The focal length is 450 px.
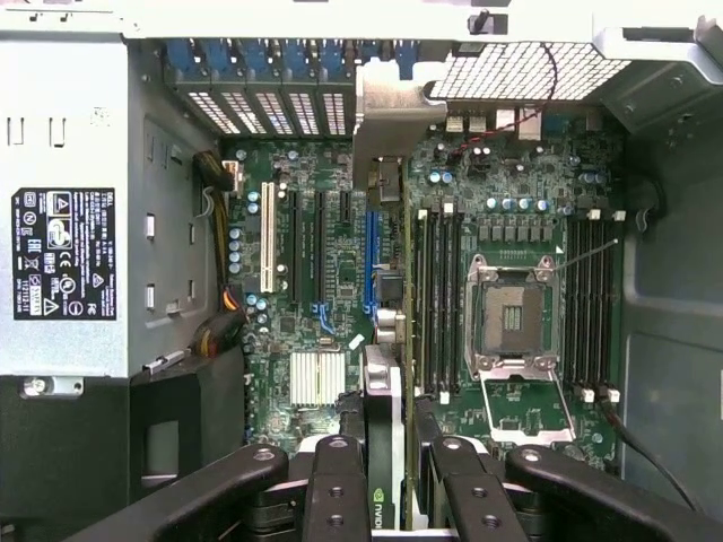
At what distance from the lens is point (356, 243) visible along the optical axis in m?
0.359

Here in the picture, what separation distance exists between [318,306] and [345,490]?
27.5cm

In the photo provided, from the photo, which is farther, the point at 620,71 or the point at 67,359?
the point at 620,71

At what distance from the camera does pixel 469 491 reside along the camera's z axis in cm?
8.6

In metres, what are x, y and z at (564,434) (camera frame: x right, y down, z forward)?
(0.147, 0.114, 0.318)

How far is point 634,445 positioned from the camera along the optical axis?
12.89 inches

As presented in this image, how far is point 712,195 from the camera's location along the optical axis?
276 millimetres

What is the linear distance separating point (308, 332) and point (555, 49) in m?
0.256

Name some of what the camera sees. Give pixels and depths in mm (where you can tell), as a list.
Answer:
- power supply (69, 248): 215 mm
- open CPU socket (514, 316): 360 mm
- gpu (384, 413)

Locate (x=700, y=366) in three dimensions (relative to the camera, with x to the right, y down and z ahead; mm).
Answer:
(219, 58, 282)

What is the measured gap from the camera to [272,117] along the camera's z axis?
1.015 ft

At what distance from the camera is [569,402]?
0.363 m

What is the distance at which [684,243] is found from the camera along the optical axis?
0.985 feet

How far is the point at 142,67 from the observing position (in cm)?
22.9

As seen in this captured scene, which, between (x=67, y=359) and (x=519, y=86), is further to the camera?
(x=519, y=86)

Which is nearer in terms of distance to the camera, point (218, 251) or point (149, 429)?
point (149, 429)

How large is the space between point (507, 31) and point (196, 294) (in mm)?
248

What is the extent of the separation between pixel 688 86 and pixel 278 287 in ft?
0.971
